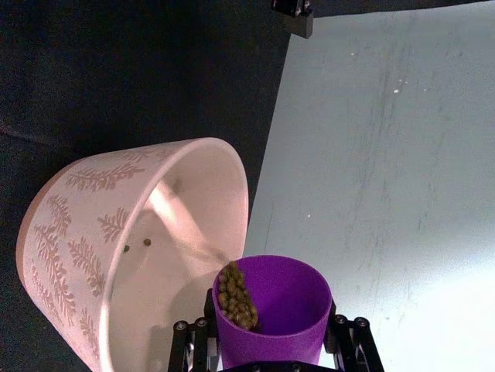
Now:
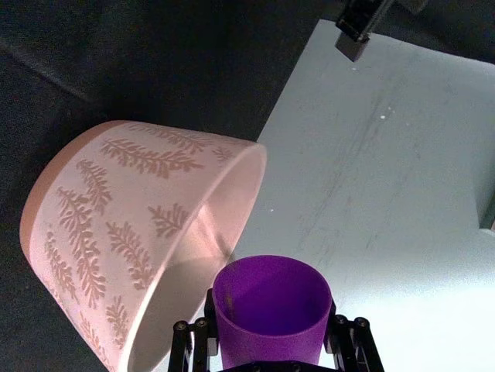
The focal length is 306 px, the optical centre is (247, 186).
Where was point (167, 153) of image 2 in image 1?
[117, 167]
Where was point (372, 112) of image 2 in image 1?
[383, 90]
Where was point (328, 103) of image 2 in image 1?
[335, 95]
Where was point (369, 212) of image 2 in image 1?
[410, 191]
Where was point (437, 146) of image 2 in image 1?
[465, 102]
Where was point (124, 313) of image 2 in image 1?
[91, 322]
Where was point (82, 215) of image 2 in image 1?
[51, 242]
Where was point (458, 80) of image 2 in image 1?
[467, 28]
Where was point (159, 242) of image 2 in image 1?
[107, 246]
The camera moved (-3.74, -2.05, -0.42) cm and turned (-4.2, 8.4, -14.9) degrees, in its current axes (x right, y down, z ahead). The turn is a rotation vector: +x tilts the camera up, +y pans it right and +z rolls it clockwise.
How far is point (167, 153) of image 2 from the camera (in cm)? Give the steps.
Match in image 1: (117, 167)
Lens distortion: small
With the camera's turn undone = (117, 167) rotated by (4.2, -8.4, 14.9) degrees = (72, 100)
Parallax in x = 72 - 167 = -95 px
Pixels from centre = 72 - 247 = -175 px
Depth = (focal length · move right - pixels from centre · move ahead) / parallax = (306 · (-3.74) - (-175) · (-0.42)) / (-95) = (-1144.44 - 73.5) / (-95) = -1217.94 / (-95) = 12.8 cm
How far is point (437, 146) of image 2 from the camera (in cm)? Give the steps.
Match in image 1: (465, 102)
Lens distortion: small
With the camera's turn undone = (465, 102) rotated by (4.2, -8.4, 14.9) degrees = (422, 136)
Parallax in x = 422 - 437 = -15 px
Pixels from centre = 422 - 247 = 175 px
Depth = (focal length · move right - pixels from centre · move ahead) / parallax = (306 · (-3.74) - 175 · (-0.42)) / (-15) = (-1144.44 - (-73.5)) / (-15) = -1070.94 / (-15) = 71.4 cm
